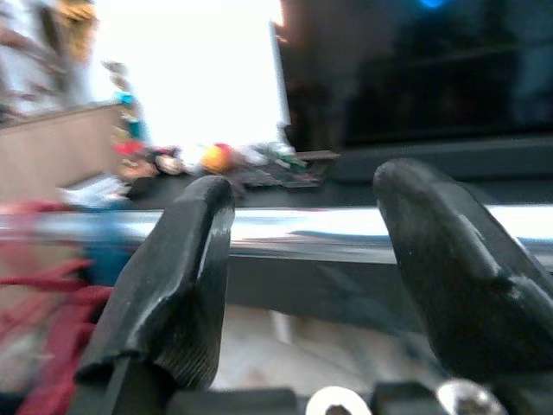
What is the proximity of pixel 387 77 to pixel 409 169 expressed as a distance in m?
0.890

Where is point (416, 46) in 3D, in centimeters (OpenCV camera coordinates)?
(35.0, -36.7, 84.2)

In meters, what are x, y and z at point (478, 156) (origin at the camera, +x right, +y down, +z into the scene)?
(0.488, -0.096, 0.819)

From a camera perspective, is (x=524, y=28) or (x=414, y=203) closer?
(x=414, y=203)

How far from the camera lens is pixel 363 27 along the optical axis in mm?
855

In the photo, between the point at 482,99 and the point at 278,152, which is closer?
the point at 482,99

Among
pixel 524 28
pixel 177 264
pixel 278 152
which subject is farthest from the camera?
pixel 278 152

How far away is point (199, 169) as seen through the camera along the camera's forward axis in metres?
1.321

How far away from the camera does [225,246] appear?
0.085 m

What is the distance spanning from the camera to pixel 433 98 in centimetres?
87.4

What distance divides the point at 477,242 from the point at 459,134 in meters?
0.951

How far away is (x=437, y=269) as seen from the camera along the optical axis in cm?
7.0

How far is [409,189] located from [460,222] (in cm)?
1.8

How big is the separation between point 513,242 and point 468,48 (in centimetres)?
94.8

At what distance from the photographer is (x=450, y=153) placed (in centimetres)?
82.6

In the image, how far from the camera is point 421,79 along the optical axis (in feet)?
2.837

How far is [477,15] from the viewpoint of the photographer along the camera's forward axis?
805mm

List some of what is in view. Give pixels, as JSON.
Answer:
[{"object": "rail", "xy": [285, 224]}]
